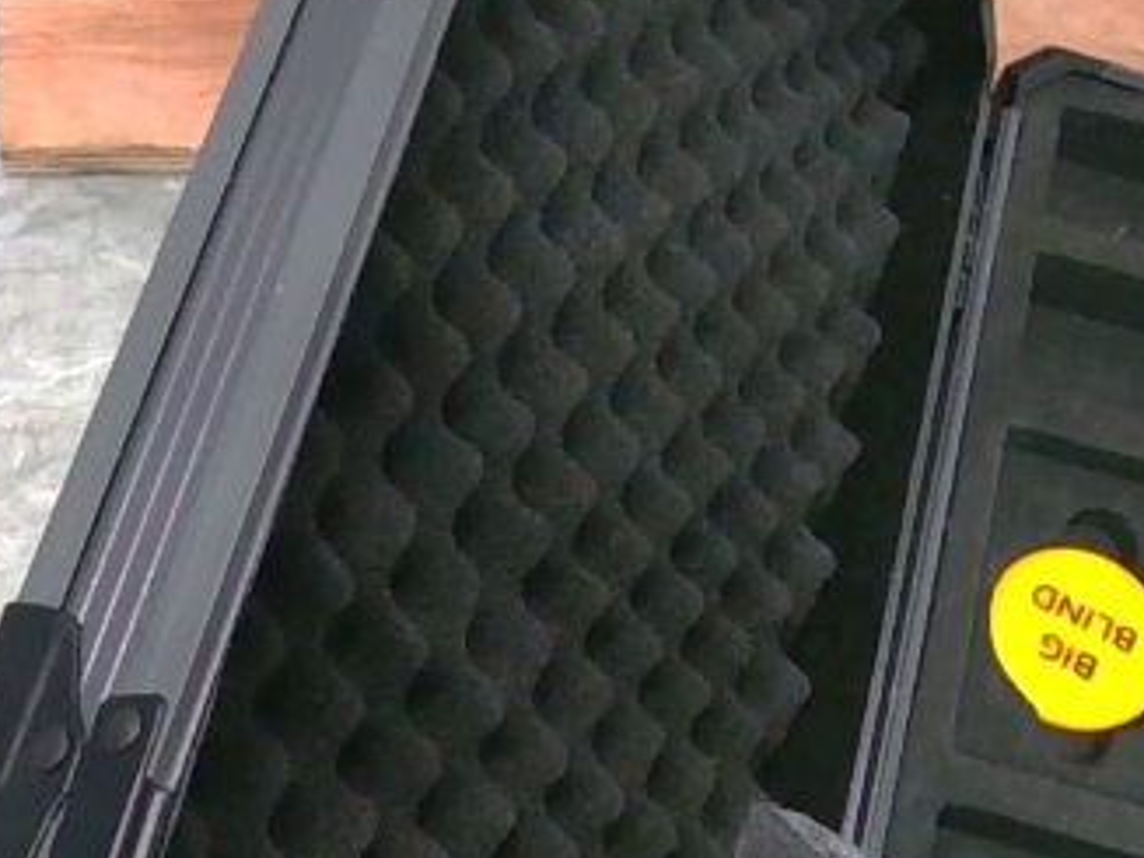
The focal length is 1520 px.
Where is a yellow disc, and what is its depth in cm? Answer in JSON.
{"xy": [1072, 614], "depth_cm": 38.5}
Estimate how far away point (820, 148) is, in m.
0.373
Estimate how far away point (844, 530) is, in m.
0.369
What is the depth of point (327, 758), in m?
0.239
